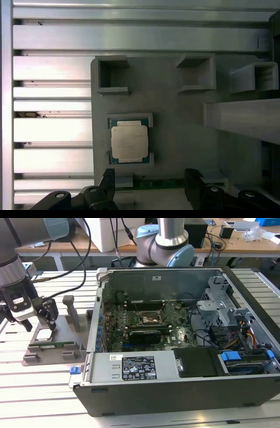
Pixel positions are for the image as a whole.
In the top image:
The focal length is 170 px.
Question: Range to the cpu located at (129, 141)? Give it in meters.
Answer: 0.203 m.

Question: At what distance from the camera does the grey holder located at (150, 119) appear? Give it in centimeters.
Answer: 20.6 cm.

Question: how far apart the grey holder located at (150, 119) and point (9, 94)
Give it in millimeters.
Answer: 183 mm.

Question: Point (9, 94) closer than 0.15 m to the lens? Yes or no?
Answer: No.

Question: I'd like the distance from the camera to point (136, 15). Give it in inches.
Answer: 8.9 in.

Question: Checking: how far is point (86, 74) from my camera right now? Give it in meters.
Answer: 0.222 m.

